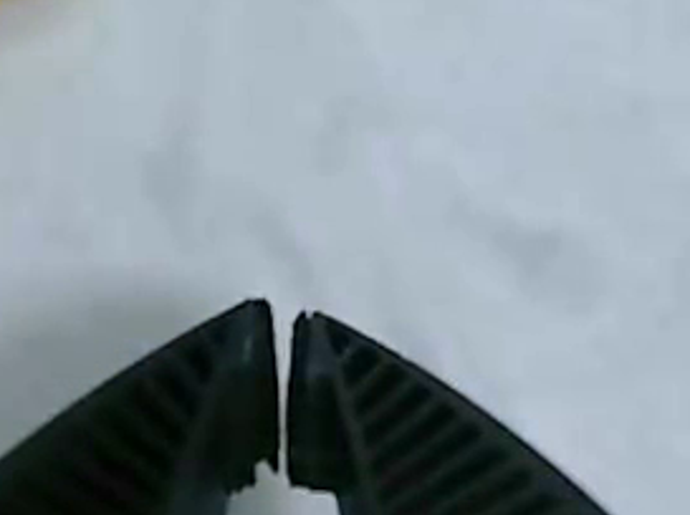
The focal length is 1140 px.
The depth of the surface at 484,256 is 140 millimeters.
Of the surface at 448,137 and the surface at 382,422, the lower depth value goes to the surface at 382,422.
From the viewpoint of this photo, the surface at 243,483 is 120 millimeters away.
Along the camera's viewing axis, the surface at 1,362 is 134 millimeters out.
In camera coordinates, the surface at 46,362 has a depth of 135 millimeters.
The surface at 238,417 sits 116 millimeters from the camera.
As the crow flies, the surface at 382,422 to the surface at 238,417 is 17 millimeters.
